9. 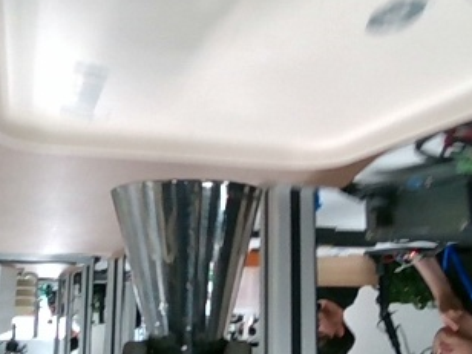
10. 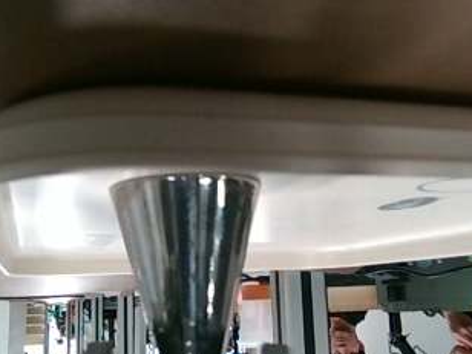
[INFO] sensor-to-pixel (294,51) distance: 7.9 centimeters
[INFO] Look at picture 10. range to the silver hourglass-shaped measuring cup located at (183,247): 11.2 centimeters
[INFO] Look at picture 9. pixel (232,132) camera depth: 37.0 centimeters
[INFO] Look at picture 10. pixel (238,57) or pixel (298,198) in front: pixel (238,57)
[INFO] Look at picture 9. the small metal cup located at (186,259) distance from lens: 14.6 centimeters
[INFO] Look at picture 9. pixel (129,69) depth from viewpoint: 26.1 centimeters
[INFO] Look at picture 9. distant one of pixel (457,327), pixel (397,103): pixel (457,327)
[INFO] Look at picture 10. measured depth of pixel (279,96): 8.7 centimeters
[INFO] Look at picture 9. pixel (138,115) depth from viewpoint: 33.1 centimeters
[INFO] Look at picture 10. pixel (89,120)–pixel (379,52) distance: 4.0 centimeters
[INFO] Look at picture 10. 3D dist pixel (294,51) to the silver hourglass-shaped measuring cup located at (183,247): 4.8 centimeters
